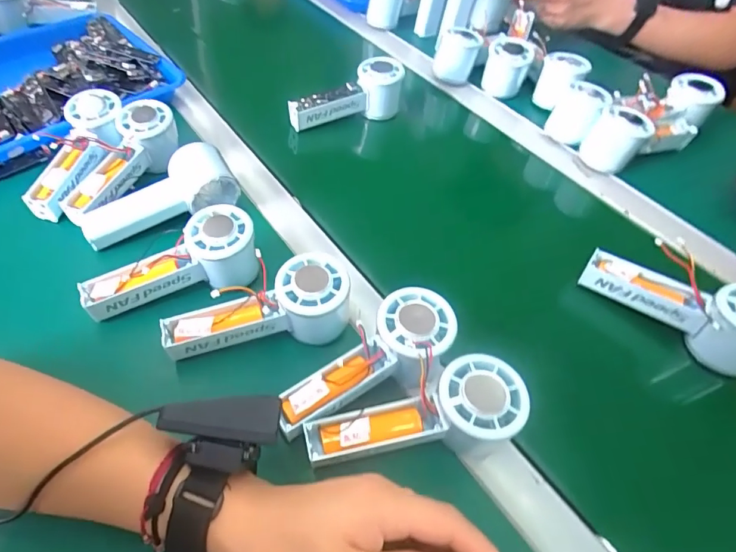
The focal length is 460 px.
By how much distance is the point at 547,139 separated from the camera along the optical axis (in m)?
0.641

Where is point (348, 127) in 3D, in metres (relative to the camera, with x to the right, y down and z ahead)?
(-0.029, -0.201, 0.626)

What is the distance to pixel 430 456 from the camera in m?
0.343

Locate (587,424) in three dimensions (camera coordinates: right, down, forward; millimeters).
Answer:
(328, 225, 757)

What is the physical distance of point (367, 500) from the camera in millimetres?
252

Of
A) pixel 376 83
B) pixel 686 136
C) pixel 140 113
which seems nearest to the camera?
pixel 140 113

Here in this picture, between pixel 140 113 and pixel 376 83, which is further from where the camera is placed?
pixel 376 83

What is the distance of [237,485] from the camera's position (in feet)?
0.870

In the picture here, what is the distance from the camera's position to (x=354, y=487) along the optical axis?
0.262m

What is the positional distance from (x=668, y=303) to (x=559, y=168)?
9.64 inches

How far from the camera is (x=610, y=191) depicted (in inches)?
23.23

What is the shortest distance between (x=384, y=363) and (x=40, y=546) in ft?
0.847

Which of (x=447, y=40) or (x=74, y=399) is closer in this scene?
(x=74, y=399)

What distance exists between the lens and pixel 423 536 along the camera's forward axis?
0.247 meters

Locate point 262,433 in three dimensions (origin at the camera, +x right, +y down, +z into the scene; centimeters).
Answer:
(-6.3, 9.2, 26.7)

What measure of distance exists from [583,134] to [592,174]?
0.173 feet

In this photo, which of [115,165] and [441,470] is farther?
[115,165]

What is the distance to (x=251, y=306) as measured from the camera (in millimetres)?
365

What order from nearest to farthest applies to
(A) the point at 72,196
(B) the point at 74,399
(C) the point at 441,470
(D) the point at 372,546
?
1. (D) the point at 372,546
2. (B) the point at 74,399
3. (C) the point at 441,470
4. (A) the point at 72,196

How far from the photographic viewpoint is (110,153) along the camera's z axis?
17.70 inches

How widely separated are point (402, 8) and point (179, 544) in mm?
816

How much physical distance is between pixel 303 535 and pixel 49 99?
567 mm

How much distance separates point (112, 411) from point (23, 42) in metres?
0.633
